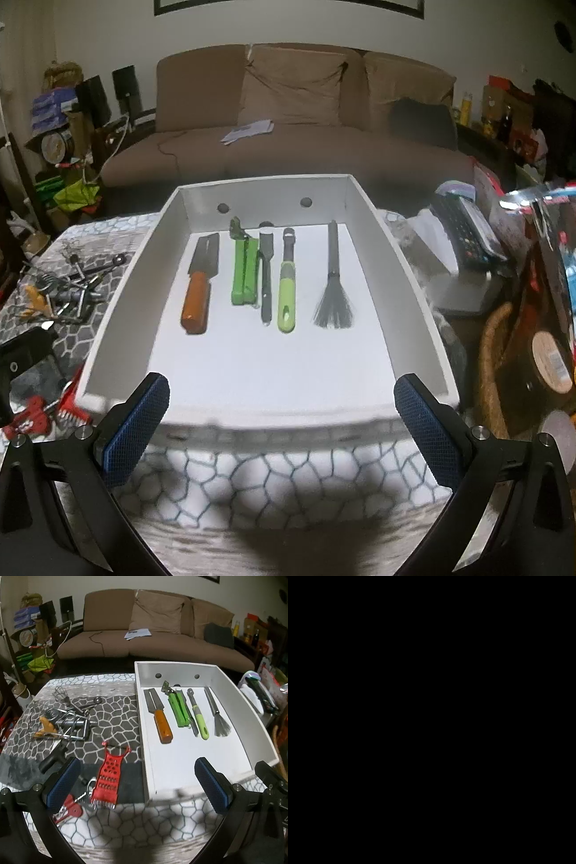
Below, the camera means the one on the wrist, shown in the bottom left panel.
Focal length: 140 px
measured depth of the red grater at [108, 775]	0.261 metres
measured depth of the red corkscrew at [71, 808]	0.205 metres
measured depth of the brown sofa at [160, 642]	0.911 metres
measured depth of the spot at [96, 620]	1.121 metres
measured depth of the green can opener at [179, 709]	0.389 metres
measured depth of the green-handled peeler at [199, 715]	0.389 metres
distance the brown sofa at [160, 642] to the green-handled peeler at [199, 715]	0.774 metres
depth at the metal brush at [218, 713]	0.391 metres
